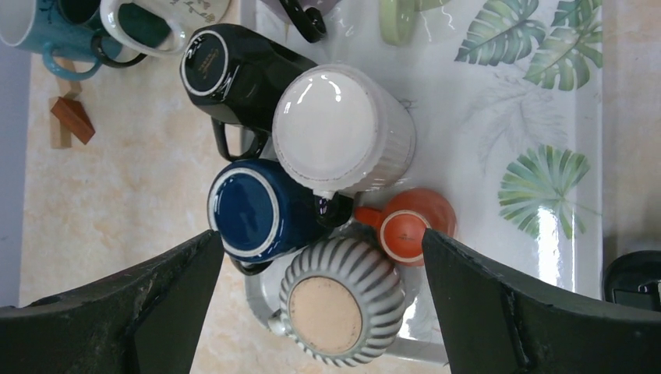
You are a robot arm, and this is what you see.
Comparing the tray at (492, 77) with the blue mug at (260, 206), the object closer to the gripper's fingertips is the blue mug.
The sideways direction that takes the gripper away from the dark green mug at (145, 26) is right.
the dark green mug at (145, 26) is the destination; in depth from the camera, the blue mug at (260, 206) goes farther
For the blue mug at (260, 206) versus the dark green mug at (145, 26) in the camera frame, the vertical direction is down.
